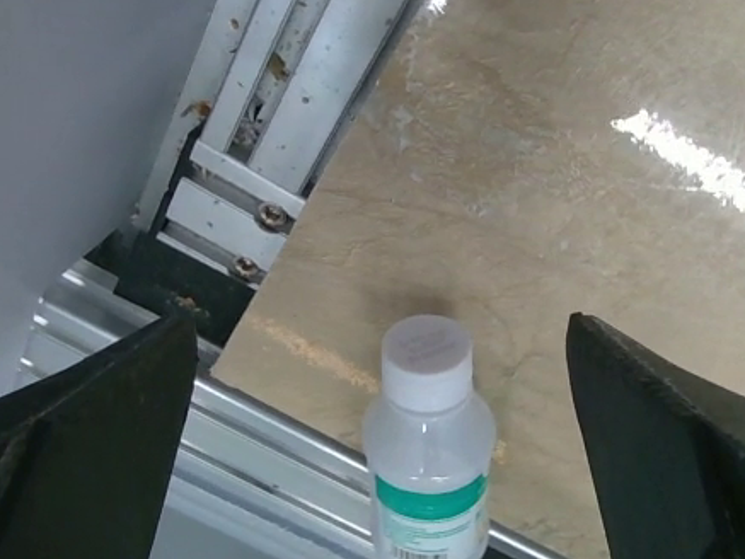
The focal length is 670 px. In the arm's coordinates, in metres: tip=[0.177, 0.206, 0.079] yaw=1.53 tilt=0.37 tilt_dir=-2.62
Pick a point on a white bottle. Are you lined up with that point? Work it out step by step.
White bottle: pixel (430, 430)
Going straight down, the gripper lands at: (431, 183)
Gap right in the picture ≈ 0.007 m
Gap up in the picture ≈ -0.069 m
Picture right, in the arm's axes = (cos(yaw), sin(yaw)) = (cos(1.53), sin(1.53)) = (0.041, 0.999)
Picture up, in the arm's axes = (-sin(yaw), cos(yaw)) = (-0.999, 0.041)
Move = gap right × picture right + gap up × picture up = 0.007 × (0.041, 0.999) + (-0.069) × (-0.999, 0.041) = (0.069, 0.004) m
New position = tip + move = (0.177, 0.206) + (0.069, 0.004) = (0.246, 0.210) m
Distance to move = √(0.069² + 0.004²) = 0.069 m
Lined up (within 0.02 m)? 0.069 ≥ 0.02, so no
